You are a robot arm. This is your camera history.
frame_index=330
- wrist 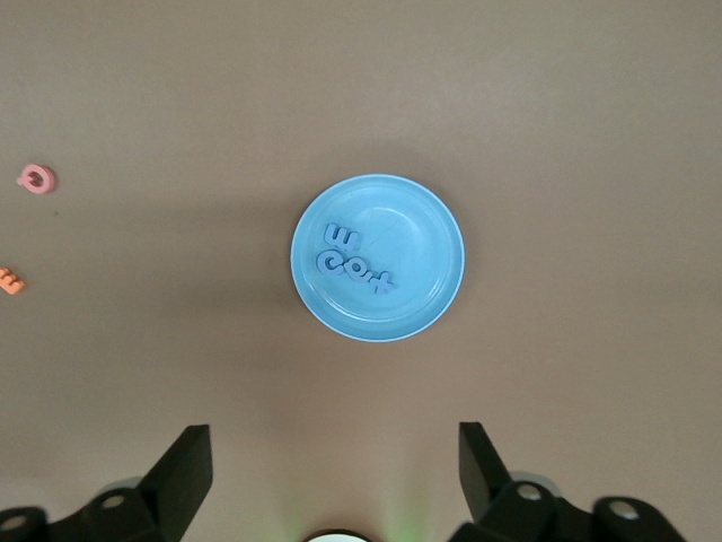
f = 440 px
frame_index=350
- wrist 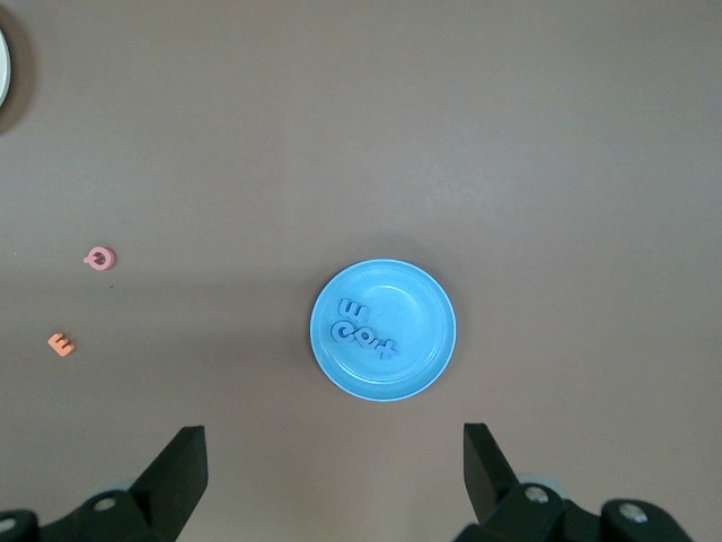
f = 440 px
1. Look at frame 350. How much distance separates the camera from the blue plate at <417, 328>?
61 centimetres
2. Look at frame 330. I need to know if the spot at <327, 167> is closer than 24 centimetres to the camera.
No
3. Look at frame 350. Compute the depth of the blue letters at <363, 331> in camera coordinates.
61 centimetres
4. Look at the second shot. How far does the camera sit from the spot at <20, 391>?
64 centimetres
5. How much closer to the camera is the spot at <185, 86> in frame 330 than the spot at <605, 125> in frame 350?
10 centimetres
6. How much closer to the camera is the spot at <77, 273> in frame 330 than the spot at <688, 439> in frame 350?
8 centimetres
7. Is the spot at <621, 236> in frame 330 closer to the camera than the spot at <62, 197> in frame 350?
Yes
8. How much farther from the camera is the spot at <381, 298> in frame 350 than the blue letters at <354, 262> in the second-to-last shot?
9 centimetres
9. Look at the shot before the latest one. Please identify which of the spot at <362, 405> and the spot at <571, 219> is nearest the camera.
The spot at <571, 219>
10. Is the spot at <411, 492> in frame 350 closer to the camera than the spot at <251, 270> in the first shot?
No
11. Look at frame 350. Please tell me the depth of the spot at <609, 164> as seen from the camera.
58 centimetres
